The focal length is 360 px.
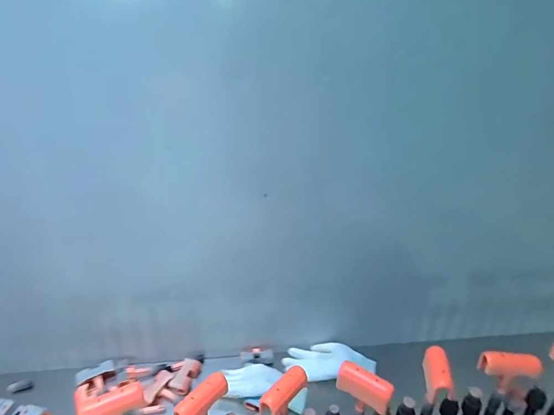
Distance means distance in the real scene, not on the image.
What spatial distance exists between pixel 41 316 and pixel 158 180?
15.92 inches

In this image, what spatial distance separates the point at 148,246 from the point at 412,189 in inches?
23.48

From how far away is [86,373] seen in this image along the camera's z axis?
781 millimetres

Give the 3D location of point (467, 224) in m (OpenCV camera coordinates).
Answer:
(0.407, 0.037, 0.781)

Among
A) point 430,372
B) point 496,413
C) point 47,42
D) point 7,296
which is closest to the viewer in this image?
point 430,372

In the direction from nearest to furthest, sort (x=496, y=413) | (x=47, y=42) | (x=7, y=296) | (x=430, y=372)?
(x=430, y=372), (x=496, y=413), (x=47, y=42), (x=7, y=296)

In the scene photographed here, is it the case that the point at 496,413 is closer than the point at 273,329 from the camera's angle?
Yes

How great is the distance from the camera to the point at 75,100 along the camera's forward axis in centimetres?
75.4

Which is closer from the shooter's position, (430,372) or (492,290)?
(430,372)

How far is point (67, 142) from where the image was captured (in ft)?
2.54

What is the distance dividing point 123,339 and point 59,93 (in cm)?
54.6

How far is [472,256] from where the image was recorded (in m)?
0.80

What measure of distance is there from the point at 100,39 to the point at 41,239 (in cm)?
44.2

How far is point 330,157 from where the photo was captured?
77.1cm

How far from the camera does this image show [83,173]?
2.590ft

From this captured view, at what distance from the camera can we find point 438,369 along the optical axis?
0.52 m

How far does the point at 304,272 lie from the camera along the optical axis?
85.9cm

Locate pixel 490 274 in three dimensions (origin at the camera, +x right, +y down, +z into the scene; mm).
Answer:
(485, 153, 827)

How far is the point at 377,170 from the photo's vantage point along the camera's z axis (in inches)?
30.73

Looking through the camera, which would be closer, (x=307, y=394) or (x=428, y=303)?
(x=307, y=394)

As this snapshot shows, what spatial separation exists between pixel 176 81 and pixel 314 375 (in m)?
0.69

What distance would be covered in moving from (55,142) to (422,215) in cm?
79.9

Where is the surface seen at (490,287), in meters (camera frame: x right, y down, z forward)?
(0.497, 0.188, 0.847)
